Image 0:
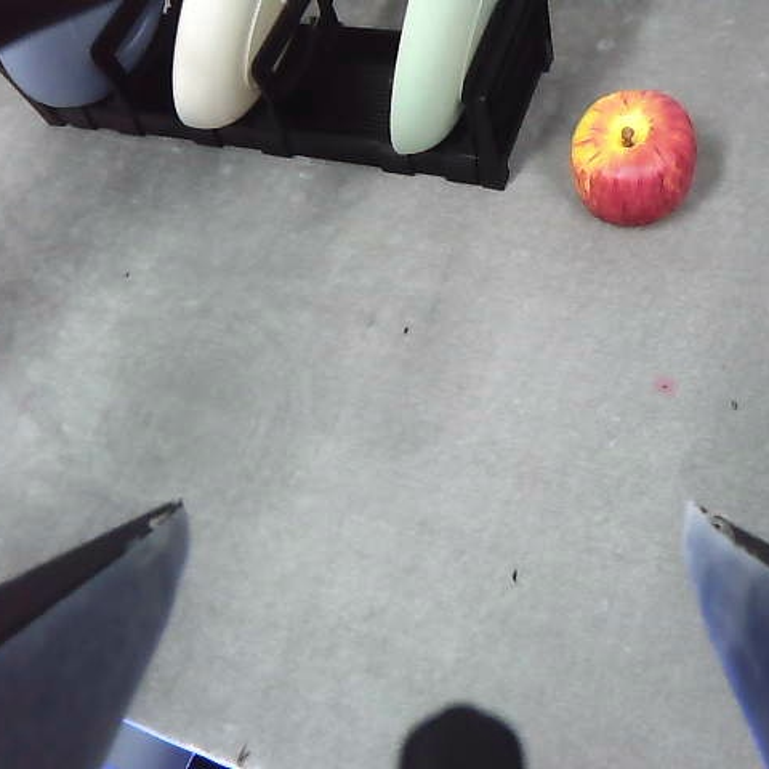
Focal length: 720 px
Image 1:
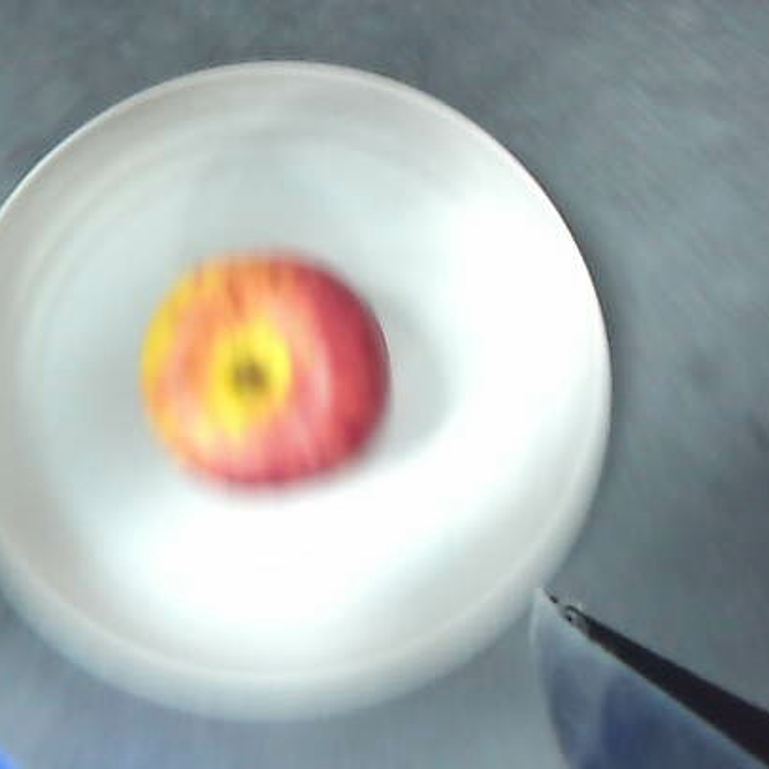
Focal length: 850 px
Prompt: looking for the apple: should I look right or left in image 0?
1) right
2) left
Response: 1

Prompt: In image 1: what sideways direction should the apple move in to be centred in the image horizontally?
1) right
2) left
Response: 1

